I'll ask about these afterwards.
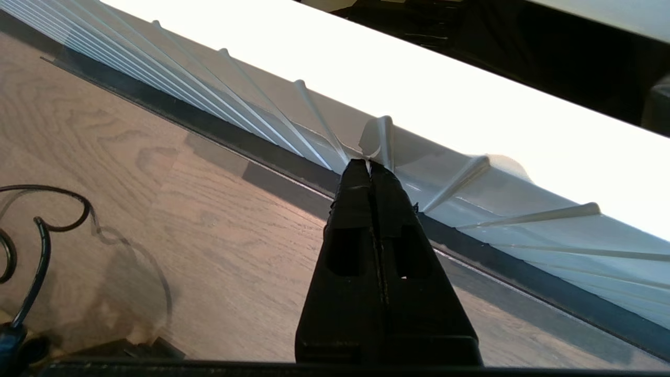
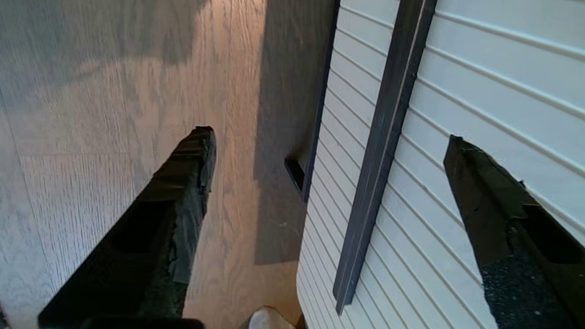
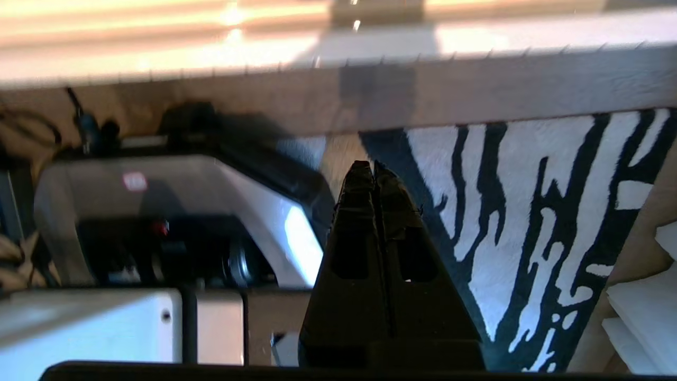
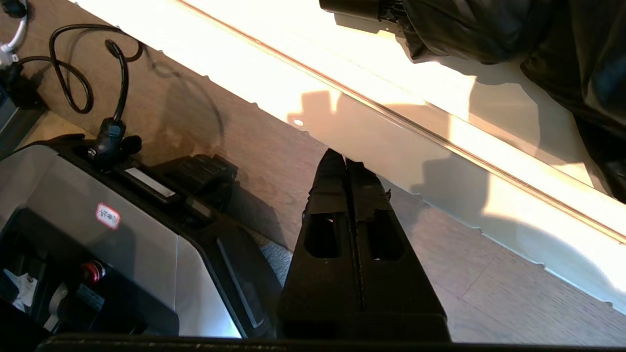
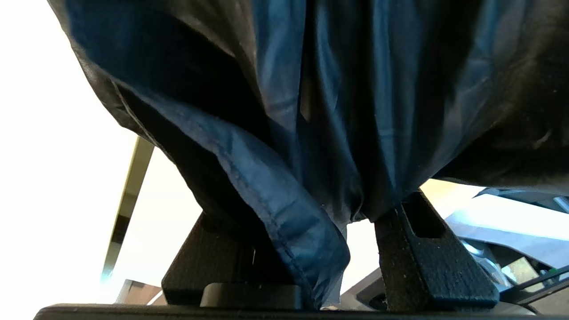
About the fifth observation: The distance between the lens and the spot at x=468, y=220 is 458 millimetres.
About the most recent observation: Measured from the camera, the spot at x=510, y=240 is 471 millimetres away.
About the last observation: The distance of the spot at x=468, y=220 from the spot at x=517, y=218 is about 74 millimetres.
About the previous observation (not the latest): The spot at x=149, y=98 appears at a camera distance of 627 millimetres.
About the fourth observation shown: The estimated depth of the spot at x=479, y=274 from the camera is 524 millimetres.
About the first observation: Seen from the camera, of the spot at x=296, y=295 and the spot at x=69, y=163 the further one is the spot at x=69, y=163.
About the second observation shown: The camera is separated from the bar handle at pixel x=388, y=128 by 277 millimetres.
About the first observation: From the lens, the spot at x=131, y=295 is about 550 millimetres away.
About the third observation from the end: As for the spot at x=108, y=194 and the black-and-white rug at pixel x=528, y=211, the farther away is the black-and-white rug at pixel x=528, y=211.
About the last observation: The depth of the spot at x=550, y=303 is 334 millimetres.
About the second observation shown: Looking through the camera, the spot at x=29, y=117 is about 466 millimetres away.
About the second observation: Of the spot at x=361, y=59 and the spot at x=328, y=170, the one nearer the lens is the spot at x=361, y=59.
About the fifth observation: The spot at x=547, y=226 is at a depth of 454 millimetres.
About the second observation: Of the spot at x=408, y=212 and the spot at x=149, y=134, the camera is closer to the spot at x=408, y=212.
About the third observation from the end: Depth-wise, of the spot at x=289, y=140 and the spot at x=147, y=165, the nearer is the spot at x=147, y=165.
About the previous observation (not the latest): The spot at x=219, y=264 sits 359 millimetres from the camera.
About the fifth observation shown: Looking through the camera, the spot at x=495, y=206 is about 447 millimetres away.
